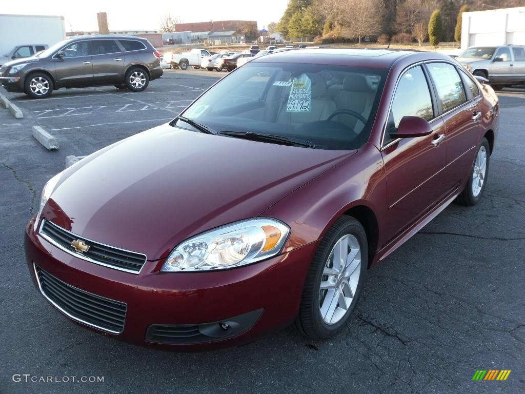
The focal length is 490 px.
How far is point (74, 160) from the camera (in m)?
5.78
